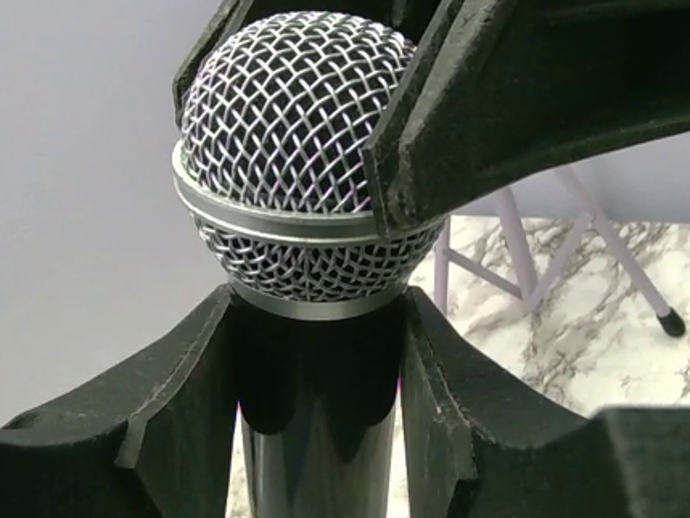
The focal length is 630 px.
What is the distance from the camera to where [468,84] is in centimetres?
9.0

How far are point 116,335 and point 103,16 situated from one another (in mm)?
350

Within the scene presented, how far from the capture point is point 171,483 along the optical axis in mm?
82

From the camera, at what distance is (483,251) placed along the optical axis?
2.708 feet

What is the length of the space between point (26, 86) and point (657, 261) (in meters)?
0.69

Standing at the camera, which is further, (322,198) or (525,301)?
(525,301)

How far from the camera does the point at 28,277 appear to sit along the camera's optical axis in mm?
632

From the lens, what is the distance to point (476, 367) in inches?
3.79

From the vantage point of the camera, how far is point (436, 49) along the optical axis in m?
0.09

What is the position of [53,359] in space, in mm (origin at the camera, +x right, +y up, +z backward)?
(-304, -104, -664)

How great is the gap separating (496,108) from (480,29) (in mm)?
13

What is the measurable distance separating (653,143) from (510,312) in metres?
0.25

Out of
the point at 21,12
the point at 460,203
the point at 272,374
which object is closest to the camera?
the point at 460,203

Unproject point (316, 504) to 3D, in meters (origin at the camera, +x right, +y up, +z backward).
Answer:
(-0.006, -0.054, -0.141)

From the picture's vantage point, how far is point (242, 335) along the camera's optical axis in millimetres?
124

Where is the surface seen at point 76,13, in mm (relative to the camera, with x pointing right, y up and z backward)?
(-277, 253, -634)

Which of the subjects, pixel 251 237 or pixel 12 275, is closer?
pixel 251 237

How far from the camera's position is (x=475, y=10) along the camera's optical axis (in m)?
0.09

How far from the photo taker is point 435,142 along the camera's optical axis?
0.09 meters

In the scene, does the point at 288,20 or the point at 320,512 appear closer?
the point at 288,20

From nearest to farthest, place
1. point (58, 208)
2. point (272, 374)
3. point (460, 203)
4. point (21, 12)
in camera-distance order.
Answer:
point (460, 203), point (272, 374), point (21, 12), point (58, 208)

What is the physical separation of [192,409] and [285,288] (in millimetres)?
29

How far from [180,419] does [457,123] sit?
0.06 m
